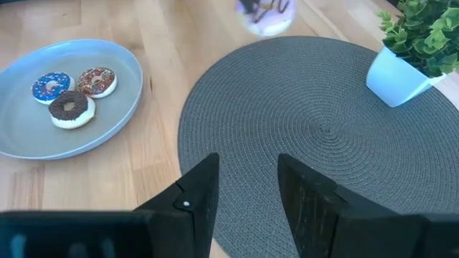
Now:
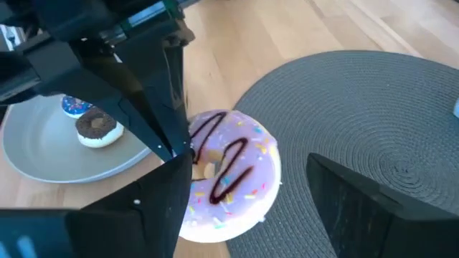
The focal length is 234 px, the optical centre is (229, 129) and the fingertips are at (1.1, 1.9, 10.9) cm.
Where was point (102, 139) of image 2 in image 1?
[76, 120]
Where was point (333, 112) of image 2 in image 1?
[276, 89]
